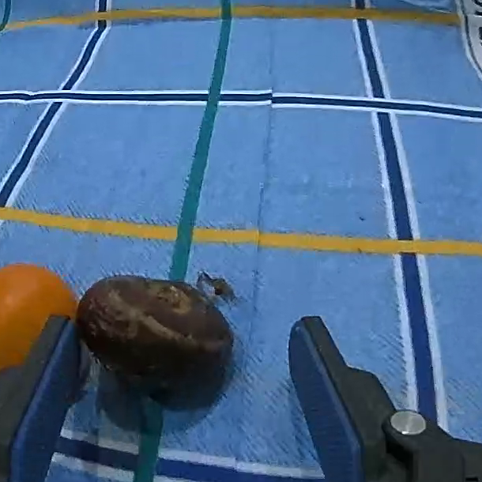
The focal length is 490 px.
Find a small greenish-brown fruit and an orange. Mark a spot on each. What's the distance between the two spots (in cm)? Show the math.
Small greenish-brown fruit: pixel (156, 333), depth ~ 11.5 cm
Orange: pixel (7, 311), depth ~ 12.1 cm
Difference in the image plane ~ 4.0 cm
Depth difference = 12.1 - 11.5 = 0.6 cm
Total distance = sqrt(difference in the image plane**2 + depth difference**2) = sqrt(4.0**2 + 0.6**2) = 4.0 cm
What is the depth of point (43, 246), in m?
0.171
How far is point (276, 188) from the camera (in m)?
0.176
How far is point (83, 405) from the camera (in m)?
0.130
